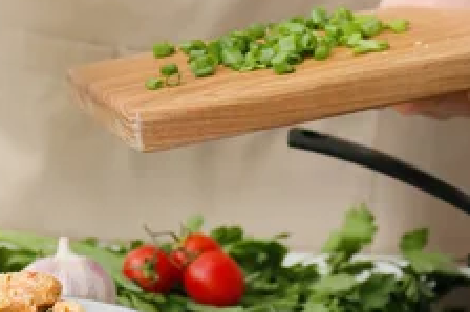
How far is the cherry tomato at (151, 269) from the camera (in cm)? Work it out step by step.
Opposite edges: (121, 270), (181, 270)
Physical size ~ 4.6 cm
Size in the image = 181 - 121 = 60 px
Focal length ~ 1680 px
Depth = focal length * physical size / size in the image = 1680 * 4.6 / 60 = 128.8 cm
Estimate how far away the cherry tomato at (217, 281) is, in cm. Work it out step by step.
Opposite edges: (182, 279), (244, 279)
Physical size ~ 4.7 cm
Size in the image = 244 - 182 = 62 px
Depth = focal length * physical size / size in the image = 1680 * 4.7 / 62 = 127.4 cm
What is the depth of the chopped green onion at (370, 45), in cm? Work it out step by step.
Opposite edges: (347, 46), (387, 41)
Physical size ~ 2.9 cm
Size in the image = sqrt((387 - 347)**2 + (46 - 41)**2) = 40 px
Depth = focal length * physical size / size in the image = 1680 * 2.9 / 40 = 121.8 cm
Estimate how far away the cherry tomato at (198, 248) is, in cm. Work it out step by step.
Opposite edges: (172, 259), (213, 237)
Physical size ~ 3.6 cm
Size in the image = sqrt((213 - 172)**2 + (259 - 237)**2) = 47 px
Depth = focal length * physical size / size in the image = 1680 * 3.6 / 47 = 128.7 cm
